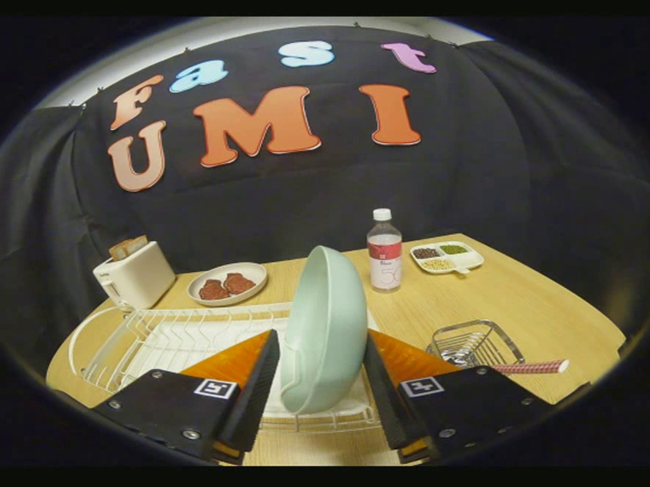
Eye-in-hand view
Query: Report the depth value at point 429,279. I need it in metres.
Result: about 0.444 metres
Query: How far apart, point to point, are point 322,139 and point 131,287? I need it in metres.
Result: about 0.651 metres
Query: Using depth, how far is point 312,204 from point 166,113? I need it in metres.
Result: about 0.590 metres
